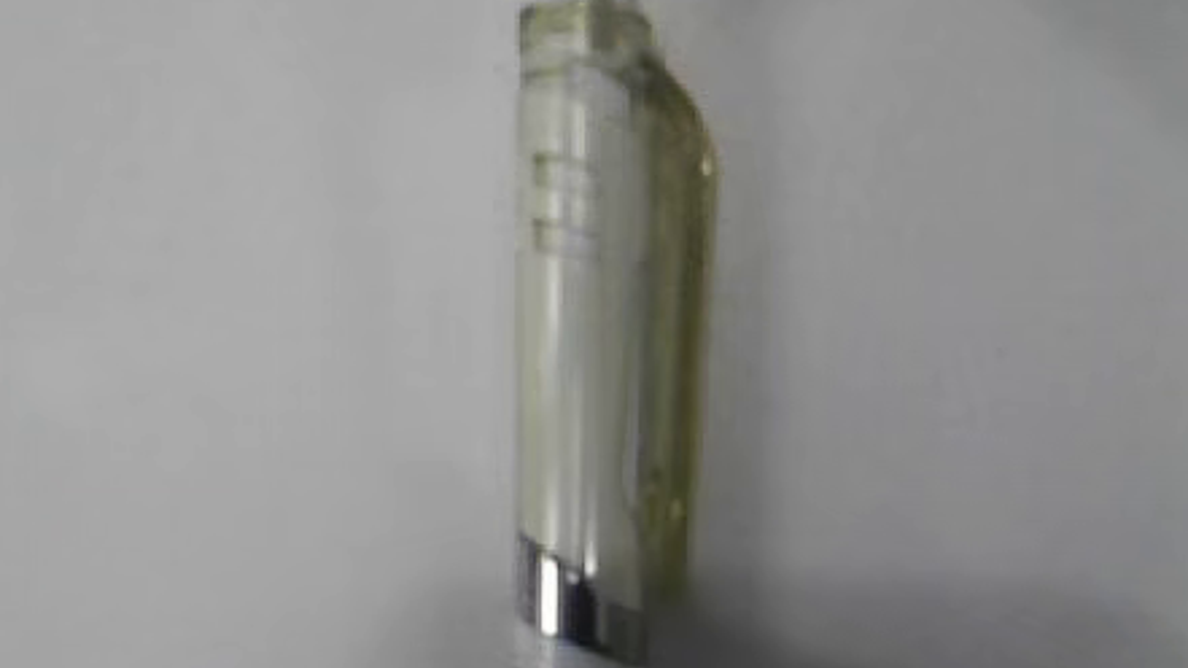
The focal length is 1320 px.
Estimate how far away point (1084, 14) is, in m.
0.10
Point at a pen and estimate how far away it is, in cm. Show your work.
Pixel: (618, 165)
Edge pixels: (519, 469), (697, 471)
Span in the image = √((697 - 519)² + (471 - 469)²) = 178 px
Actual span ≈ 1.5 cm
Depth = focal length · actual span / span in the image = 1320 · 1.5 / 178 = 11.1 cm
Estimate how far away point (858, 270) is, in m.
0.11
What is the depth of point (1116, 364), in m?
0.11
